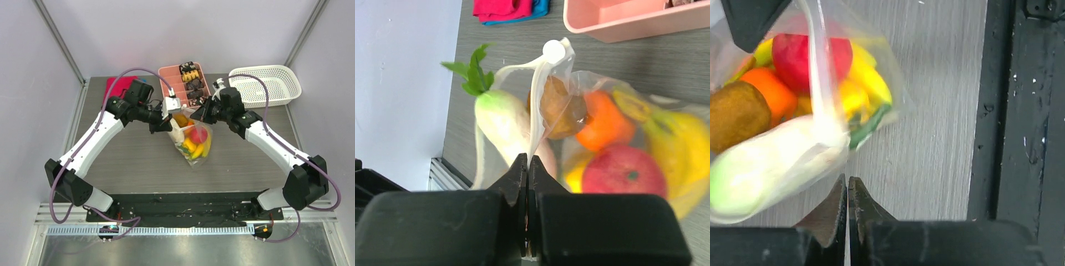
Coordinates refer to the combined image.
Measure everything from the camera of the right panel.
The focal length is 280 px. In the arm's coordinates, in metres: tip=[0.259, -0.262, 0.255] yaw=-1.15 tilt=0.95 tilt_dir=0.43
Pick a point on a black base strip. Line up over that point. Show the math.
Black base strip: at (1027, 117)
Spot straight below the gripper: (853, 172)
Offset right in the image ~ 0.248 m
Offset up in the image ~ 0.080 m
Image right, in the arm's axes = (cos(yaw), sin(yaw)) = (cos(-1.15), sin(-1.15)) = (0.408, -0.913)
Image up, in the arm's axes = (-sin(yaw), cos(yaw)) = (0.913, 0.408)
Move = offset right * image right + offset up * image up = 0.248 * (0.408, -0.913) + 0.080 * (0.913, 0.408) = (0.174, -0.194) m
Target = tip + move = (0.259, -0.262) + (0.174, -0.194) = (0.433, -0.456) m
Length of the move = sqrt(0.174**2 + (-0.194)**2) = 0.261 m
Lined up before the move (within 0.02 m)? 0.261 >= 0.02, so no
